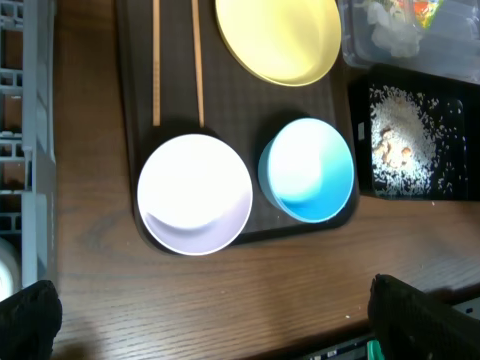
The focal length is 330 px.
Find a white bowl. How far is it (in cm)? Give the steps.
Position in the image: (194, 195)
Edges: (195, 134), (195, 254)
Span in the image = 254 − 134 = 120 px
Actual span ≈ 12.0 cm
Depth = focal length × actual span / span in the image = 330 × 12.0 / 120 = 33.0 cm
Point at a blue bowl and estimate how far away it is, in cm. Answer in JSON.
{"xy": [305, 166], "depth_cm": 41.2}
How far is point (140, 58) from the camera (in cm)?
35.9
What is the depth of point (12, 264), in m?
0.23
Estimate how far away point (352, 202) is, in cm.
44.3
